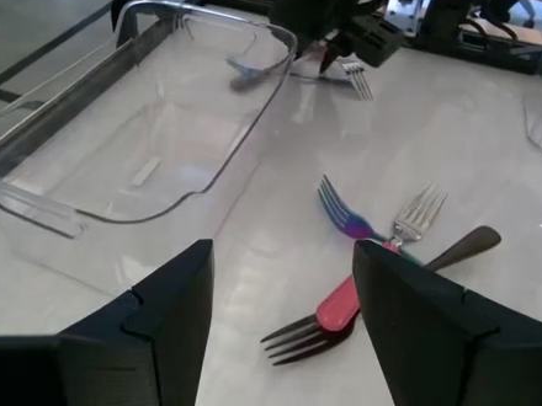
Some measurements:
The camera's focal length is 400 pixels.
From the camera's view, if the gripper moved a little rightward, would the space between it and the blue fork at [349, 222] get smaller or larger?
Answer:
Smaller.
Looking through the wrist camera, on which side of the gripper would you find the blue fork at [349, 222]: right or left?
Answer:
Right.
